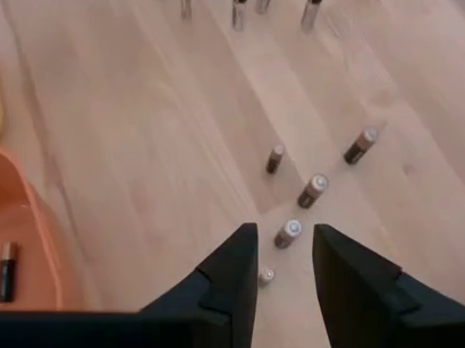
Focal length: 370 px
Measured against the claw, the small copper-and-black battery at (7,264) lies left.
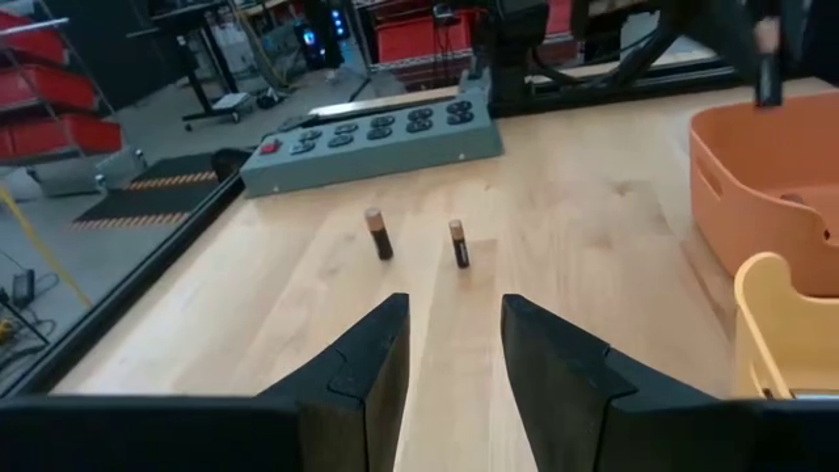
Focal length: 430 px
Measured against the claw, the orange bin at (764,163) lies right.
